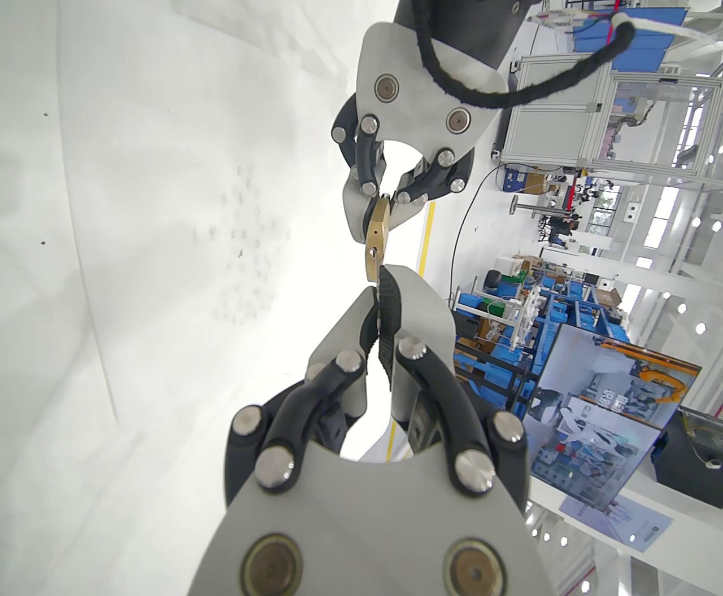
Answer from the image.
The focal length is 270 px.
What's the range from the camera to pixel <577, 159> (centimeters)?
244.8 cm
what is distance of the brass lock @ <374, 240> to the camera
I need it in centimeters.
16.1 cm
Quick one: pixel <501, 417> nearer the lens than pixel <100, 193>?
yes
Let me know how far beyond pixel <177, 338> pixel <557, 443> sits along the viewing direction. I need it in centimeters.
172.8 cm
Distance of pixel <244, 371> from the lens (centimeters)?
28.5 cm
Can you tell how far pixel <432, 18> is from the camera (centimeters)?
10.8 cm
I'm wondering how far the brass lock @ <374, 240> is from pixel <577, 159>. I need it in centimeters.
323.5 cm
